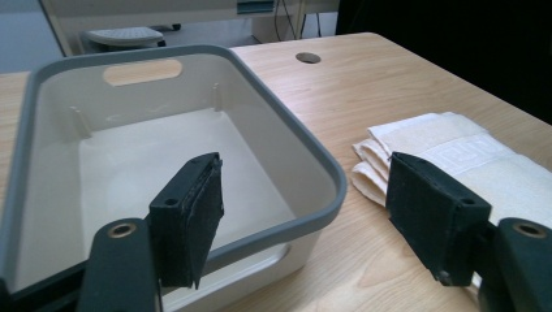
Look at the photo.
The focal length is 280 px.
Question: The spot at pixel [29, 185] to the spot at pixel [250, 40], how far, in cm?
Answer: Around 200 centimeters.

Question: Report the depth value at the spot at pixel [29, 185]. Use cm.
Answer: 18 centimeters from the camera.

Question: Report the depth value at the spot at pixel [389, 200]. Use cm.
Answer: 10 centimeters.

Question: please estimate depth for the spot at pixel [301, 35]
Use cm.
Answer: 169 centimeters or so.

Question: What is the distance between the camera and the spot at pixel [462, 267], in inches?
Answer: Approximately 3 inches.

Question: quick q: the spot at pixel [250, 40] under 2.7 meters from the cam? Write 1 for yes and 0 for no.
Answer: 1

